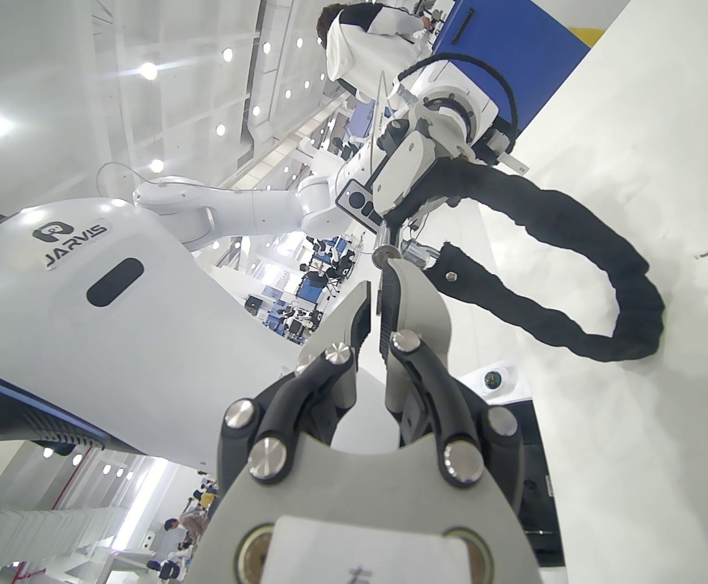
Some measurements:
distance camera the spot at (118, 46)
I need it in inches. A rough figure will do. 92
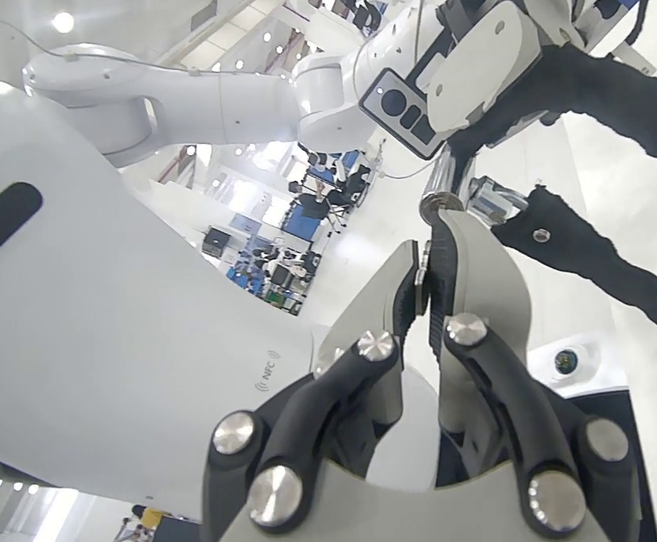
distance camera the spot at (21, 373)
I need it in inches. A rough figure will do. 11
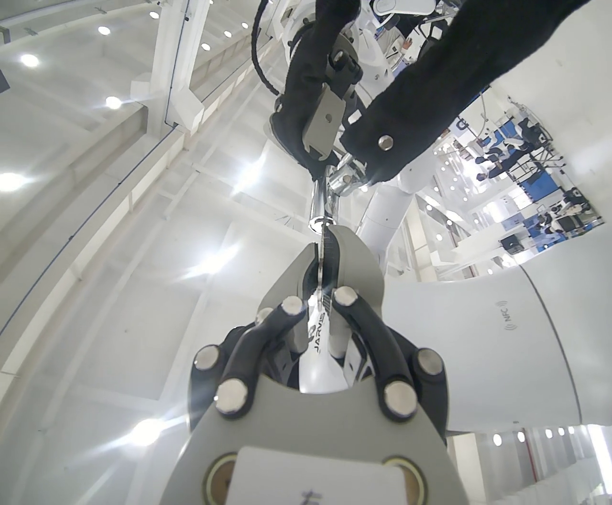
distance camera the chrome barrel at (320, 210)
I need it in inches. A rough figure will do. 5
